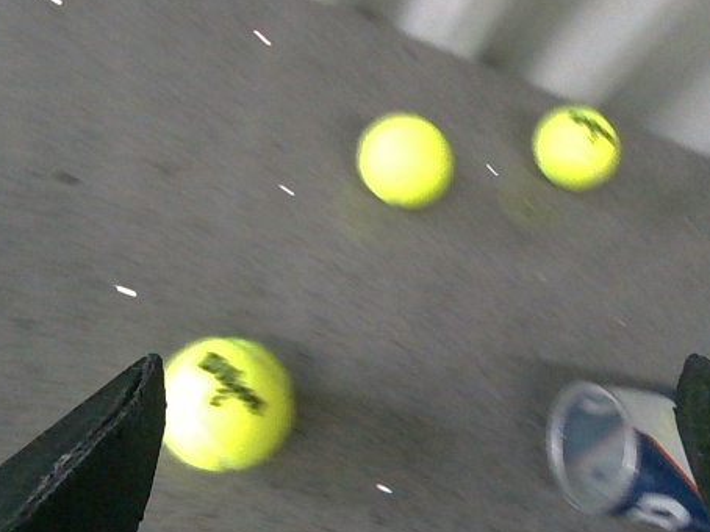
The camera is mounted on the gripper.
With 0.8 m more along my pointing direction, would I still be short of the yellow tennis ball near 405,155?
No
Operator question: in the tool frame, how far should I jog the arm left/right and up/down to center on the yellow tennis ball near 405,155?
0.027 m right, then 0.100 m down
